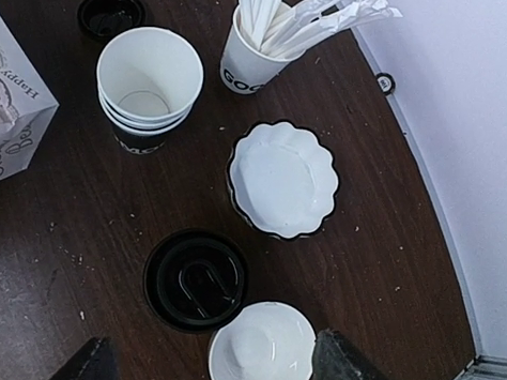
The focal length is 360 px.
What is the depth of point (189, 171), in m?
0.423
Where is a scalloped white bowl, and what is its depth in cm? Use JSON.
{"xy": [283, 181], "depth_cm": 43.9}
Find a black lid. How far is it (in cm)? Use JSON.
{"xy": [196, 270], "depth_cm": 27.6}
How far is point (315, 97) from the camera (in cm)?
49.6
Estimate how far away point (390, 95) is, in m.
0.553
